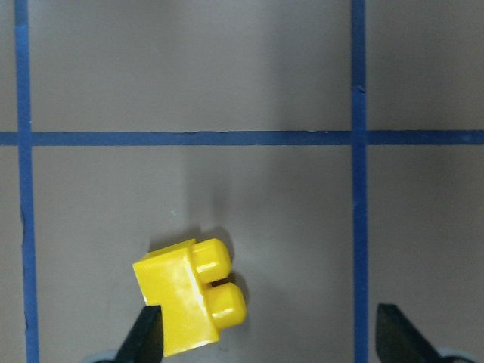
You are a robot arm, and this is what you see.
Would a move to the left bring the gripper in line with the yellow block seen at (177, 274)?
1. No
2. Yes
2
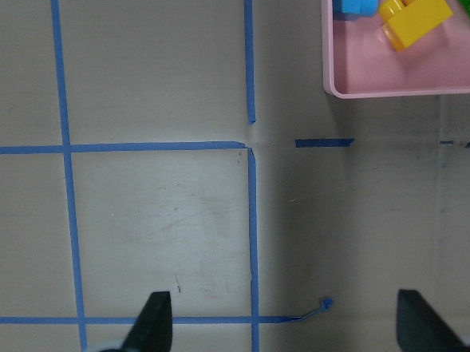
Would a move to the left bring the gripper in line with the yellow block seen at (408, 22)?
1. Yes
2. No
2
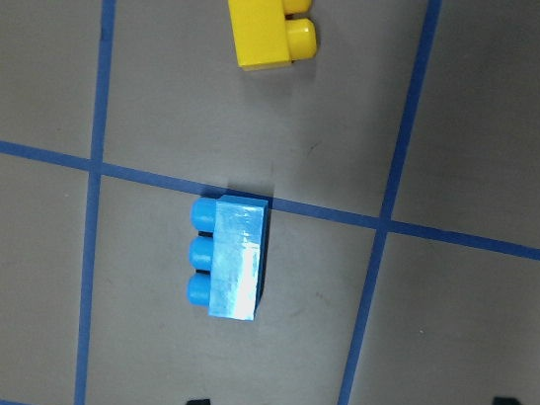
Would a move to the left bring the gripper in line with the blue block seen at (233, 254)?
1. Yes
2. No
1
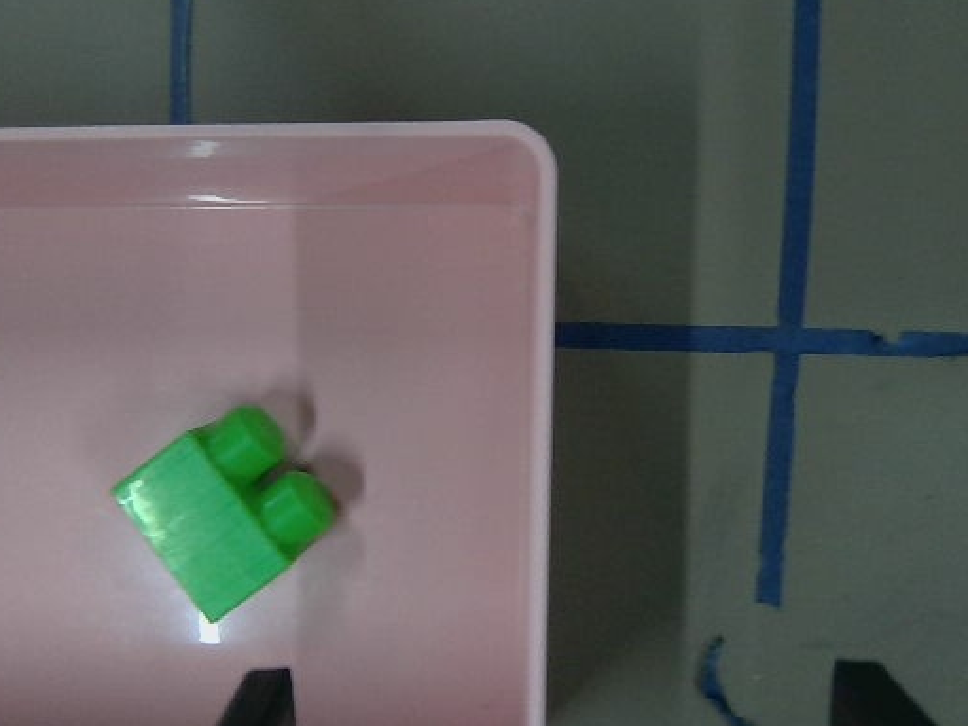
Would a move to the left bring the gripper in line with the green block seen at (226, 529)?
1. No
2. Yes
2
